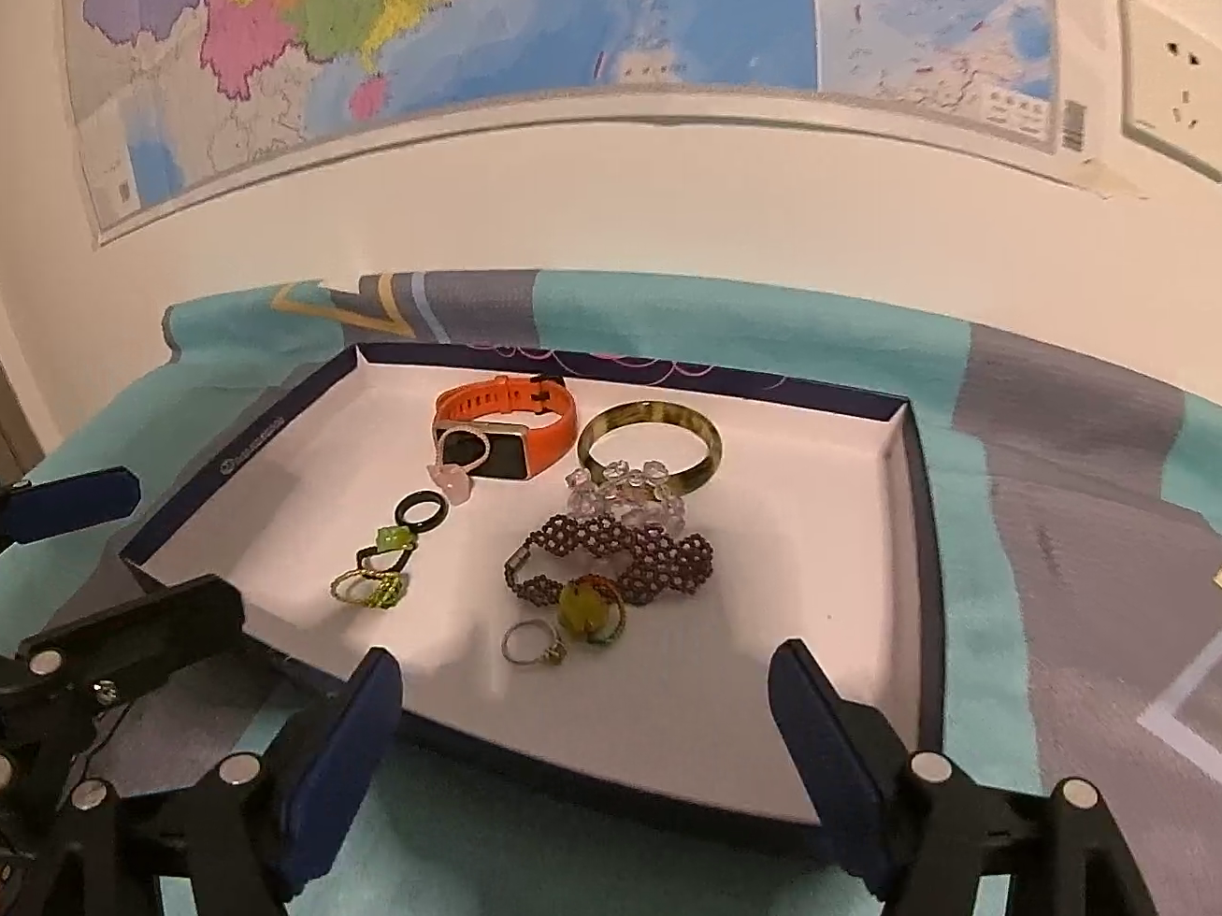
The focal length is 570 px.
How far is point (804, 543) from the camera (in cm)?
20.4
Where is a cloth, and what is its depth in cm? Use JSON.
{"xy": [1054, 600], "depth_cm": 16.5}
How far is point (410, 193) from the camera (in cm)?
33.2
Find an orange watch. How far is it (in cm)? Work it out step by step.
Location: (493, 448)
Endpoints: (433, 427), (577, 427)
Size in the image = 577 − 433 = 144 px
Physical size ≈ 6.2 cm
Depth = focal length × physical size / size in the image = 570 × 6.2 / 144 = 24.5 cm
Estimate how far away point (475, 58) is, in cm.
25.9
